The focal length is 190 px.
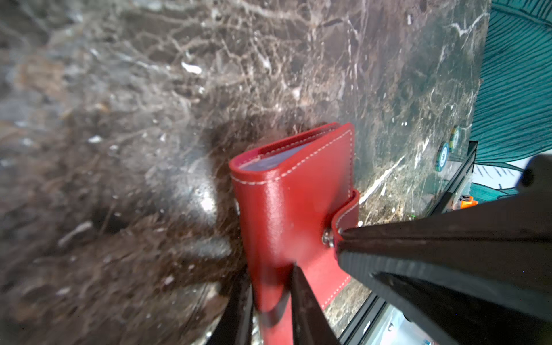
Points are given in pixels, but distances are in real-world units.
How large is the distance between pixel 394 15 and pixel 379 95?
52 mm

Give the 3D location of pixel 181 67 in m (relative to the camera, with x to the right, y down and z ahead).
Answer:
(-0.029, -0.031, 0.064)

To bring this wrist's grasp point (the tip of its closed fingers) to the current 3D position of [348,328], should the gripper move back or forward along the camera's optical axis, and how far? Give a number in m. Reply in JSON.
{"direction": "forward", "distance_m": 0.088}

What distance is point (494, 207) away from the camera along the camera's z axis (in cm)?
7.1

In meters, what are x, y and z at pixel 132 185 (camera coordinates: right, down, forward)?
(-0.044, 0.006, 0.062)

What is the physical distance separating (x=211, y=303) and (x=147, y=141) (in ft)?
0.23

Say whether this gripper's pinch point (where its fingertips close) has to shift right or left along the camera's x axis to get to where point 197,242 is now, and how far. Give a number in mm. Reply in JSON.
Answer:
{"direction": "left", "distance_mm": 29}

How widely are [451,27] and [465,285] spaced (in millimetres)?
276

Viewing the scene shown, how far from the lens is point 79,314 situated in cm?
5.9

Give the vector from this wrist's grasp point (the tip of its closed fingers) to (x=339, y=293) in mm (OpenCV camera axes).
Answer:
(58, 47, 66)

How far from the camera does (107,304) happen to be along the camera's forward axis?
0.06m

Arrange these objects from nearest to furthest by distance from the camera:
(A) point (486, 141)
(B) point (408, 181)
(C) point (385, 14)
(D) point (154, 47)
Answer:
(D) point (154, 47)
(C) point (385, 14)
(B) point (408, 181)
(A) point (486, 141)

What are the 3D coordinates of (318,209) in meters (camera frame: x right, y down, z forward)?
(0.023, 0.019, 0.094)

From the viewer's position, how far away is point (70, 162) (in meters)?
0.05

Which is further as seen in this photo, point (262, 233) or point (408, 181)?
point (408, 181)

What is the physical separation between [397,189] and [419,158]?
0.06 m

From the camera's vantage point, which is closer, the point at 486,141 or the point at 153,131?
the point at 153,131

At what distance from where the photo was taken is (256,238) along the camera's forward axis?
0.07m

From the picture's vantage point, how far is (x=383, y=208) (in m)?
0.19

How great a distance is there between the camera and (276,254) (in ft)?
0.26

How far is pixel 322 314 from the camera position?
65mm

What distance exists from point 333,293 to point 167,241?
0.351ft

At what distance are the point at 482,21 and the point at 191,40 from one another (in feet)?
1.46

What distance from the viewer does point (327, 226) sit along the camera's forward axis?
0.339ft

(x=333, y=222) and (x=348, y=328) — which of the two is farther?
(x=348, y=328)

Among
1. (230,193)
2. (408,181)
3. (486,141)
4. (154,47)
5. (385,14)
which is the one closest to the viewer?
(154,47)

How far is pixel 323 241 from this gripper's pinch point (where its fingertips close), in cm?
3.4
